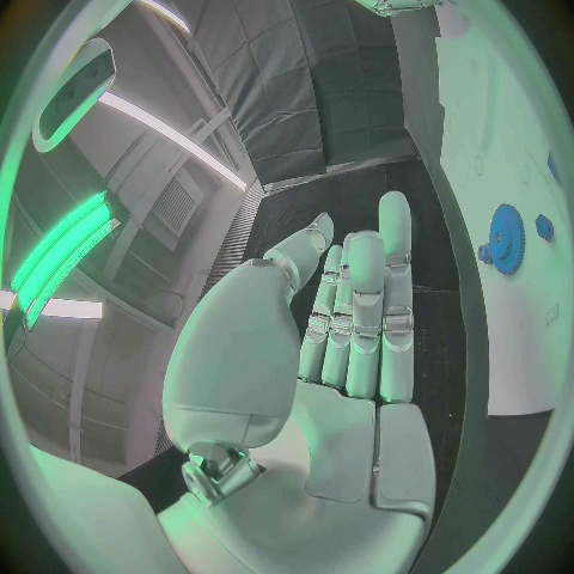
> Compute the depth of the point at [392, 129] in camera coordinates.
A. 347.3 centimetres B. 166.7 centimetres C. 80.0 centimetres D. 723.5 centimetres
C
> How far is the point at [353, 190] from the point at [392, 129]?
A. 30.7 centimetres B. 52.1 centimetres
B
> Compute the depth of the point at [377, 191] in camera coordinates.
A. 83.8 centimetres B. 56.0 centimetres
A
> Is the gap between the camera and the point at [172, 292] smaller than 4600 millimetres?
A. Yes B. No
A
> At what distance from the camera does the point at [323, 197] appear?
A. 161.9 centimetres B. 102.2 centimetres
B
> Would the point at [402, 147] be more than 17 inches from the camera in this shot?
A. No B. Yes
B
